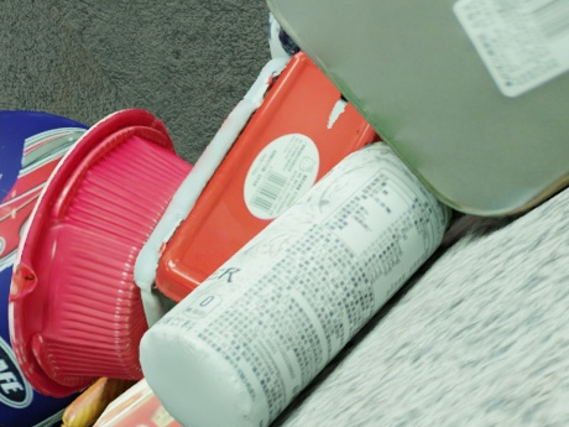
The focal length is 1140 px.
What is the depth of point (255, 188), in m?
0.65
